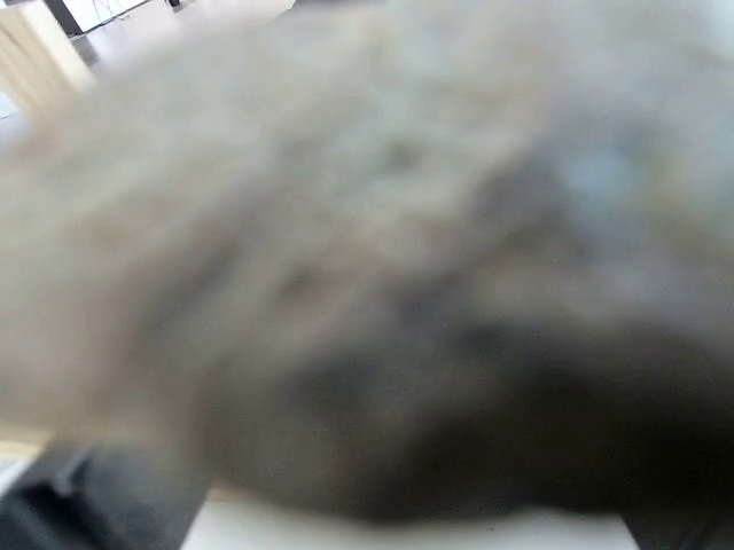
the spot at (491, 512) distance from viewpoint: 83 millimetres.
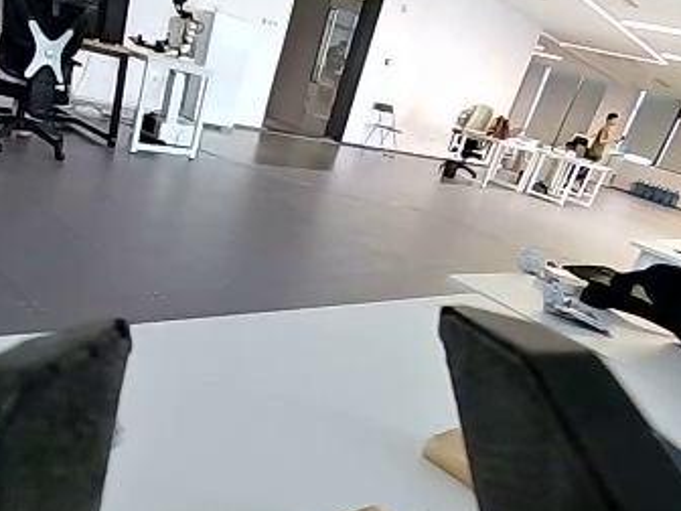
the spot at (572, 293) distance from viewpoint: 1006 millimetres.
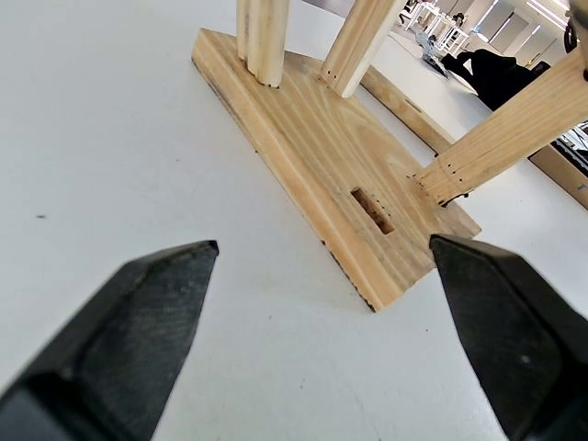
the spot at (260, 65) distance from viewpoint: 199 millimetres.
